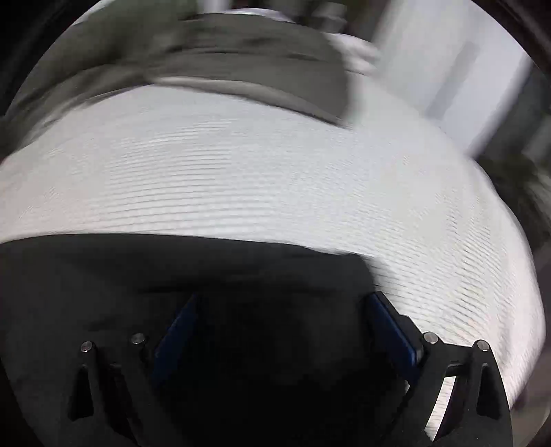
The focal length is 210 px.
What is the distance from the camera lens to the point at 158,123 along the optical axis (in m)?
0.21

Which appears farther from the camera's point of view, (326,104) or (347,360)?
(326,104)

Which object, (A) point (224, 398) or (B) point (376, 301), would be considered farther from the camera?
(B) point (376, 301)

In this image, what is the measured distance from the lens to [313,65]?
412 millimetres

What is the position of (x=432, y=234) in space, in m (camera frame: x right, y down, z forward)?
(0.164, -0.001, 0.190)

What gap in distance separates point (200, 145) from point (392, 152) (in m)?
0.27

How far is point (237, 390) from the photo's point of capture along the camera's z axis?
0.271ft

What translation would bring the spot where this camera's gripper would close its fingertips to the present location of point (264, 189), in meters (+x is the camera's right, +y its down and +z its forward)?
(-0.016, -0.075, 0.045)

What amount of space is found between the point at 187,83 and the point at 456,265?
0.52m

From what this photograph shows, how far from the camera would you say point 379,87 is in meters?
0.64

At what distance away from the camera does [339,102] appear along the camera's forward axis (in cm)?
30.3

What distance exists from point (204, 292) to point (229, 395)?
2.38 inches

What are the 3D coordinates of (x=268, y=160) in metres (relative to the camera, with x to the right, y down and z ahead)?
(-0.013, -0.073, 0.197)

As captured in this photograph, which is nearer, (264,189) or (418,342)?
(418,342)

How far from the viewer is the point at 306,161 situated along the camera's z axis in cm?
20.9

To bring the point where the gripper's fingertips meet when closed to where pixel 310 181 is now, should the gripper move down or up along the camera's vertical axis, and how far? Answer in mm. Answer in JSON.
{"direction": "up", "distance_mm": 87}

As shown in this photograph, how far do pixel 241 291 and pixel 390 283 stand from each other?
11.1 centimetres

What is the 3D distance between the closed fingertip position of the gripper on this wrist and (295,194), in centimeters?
8.8

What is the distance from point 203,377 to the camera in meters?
0.08

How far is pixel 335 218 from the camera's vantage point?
0.569 feet

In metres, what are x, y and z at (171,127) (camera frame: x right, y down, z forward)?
(-0.136, -0.132, 0.209)

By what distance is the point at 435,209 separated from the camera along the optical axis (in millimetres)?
219

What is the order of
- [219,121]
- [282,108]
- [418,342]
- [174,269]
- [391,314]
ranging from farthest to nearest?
[282,108] → [219,121] → [174,269] → [391,314] → [418,342]

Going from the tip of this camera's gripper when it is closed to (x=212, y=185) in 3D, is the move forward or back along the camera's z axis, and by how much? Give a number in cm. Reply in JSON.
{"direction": "forward", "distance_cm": 3.6}

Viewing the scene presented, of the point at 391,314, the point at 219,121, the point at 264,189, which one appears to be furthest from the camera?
the point at 219,121

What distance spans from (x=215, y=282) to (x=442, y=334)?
18.4cm

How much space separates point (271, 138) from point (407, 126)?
391 millimetres
